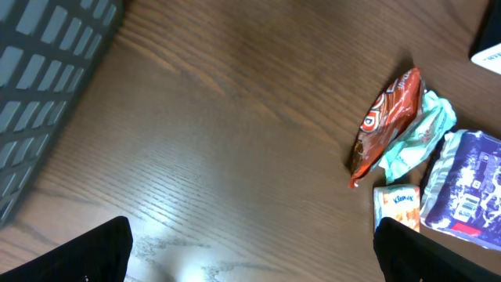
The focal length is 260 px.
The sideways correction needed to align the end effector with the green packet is 18.9 centimetres to the right.
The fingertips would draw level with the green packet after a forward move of 19.7 centimetres.
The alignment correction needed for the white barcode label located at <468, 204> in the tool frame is 26.0 centimetres to the right and 12.8 centimetres down.
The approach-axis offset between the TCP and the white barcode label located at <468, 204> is 16.8 centimetres.
